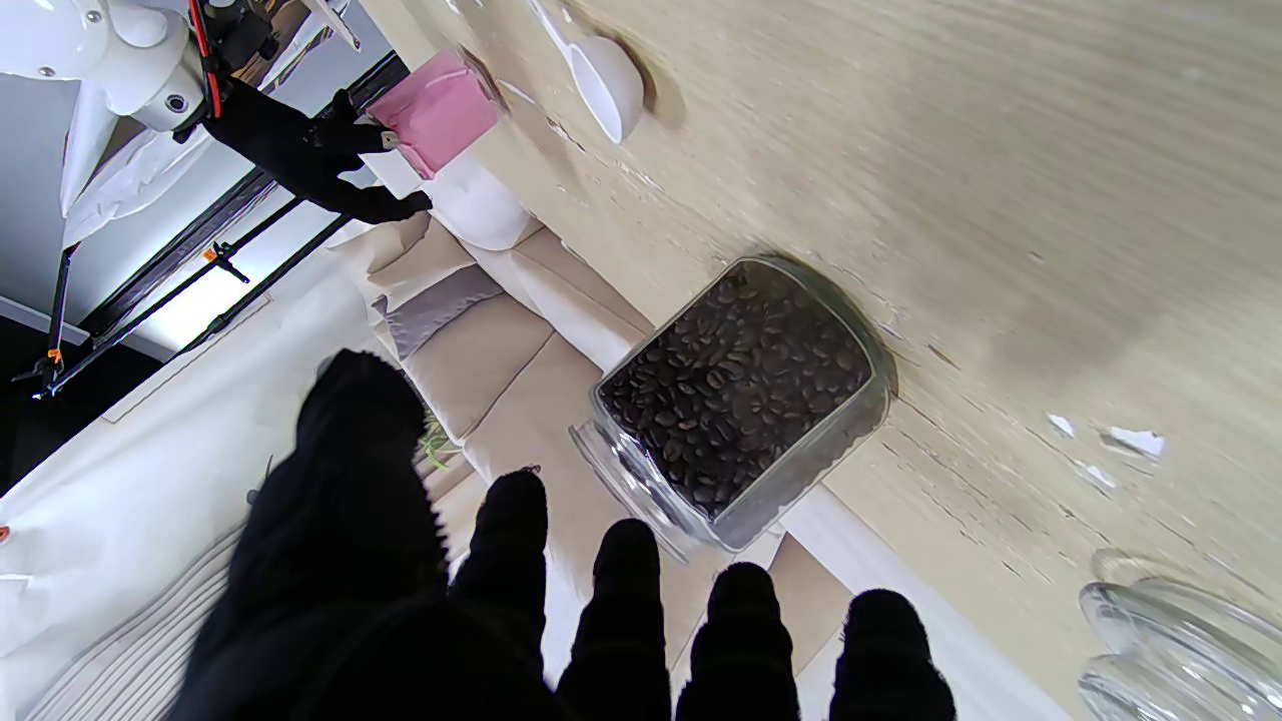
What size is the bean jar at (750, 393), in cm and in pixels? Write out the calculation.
Physical size ≈ 14.5 cm
Endpoints: (626, 505), (851, 304)
Size in pixels = √((851 − 626)² + (505 − 304)²) = 302 px
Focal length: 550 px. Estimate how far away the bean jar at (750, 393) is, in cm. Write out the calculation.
Depth = focal length × physical size ÷ size in pixels = 550 × 14.5 ÷ 302 = 26.4 cm
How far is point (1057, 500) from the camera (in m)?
0.235
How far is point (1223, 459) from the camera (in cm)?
14.7
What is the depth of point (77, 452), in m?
1.107
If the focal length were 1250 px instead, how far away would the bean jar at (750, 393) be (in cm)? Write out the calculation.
Depth = focal length × physical size ÷ size in pixels = 1250 × 14.5 ÷ 302 = 60.0 cm
